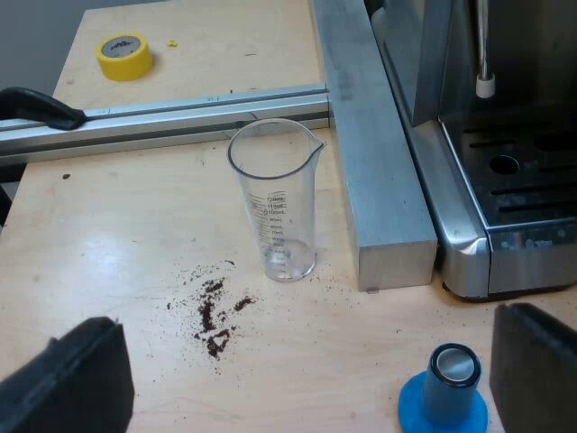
Where along the depth axis is the espresso machine at <478, 143>, counting from the camera?
A. 0.202m B. 0.394m
Answer: B
Report the depth value at the aluminium beam at <370, 154>.
A. 0.232m B. 0.410m
Answer: B
Depth to the yellow tape roll at <124, 56>, please.
A. 0.219m B. 0.356m C. 0.576m
Answer: C
Estimate the camera's range to the blue tamper at <446, 398>.
A. 0.275m B. 0.125m C. 0.185m
Answer: A
What's the distance from my viewpoint to the surface at <341, 213>?
A. 0.667m B. 0.440m
Answer: B
Give me the range from the camera to the surface at <148, 94>.
A. 2.278m B. 0.562m C. 0.279m D. 1.131m
Answer: B
How distant is the rail at <172, 112> from the espresso machine at <478, 143>?
A. 0.117m B. 0.181m C. 0.281m D. 0.075m
Answer: C
